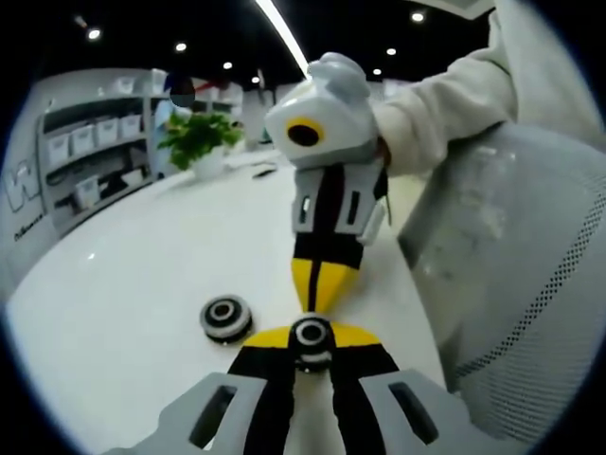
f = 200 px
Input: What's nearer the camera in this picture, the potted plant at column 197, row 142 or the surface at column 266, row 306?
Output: The surface at column 266, row 306.
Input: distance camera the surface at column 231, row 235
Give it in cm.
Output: 28.9 centimetres.
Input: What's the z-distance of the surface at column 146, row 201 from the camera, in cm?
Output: 57.2 centimetres.
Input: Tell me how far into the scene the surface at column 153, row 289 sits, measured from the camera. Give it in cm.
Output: 18.0 centimetres.
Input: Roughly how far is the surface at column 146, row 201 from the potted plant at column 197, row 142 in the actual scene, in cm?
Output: 29.7 centimetres.
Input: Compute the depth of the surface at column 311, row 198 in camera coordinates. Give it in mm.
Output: 169 millimetres.
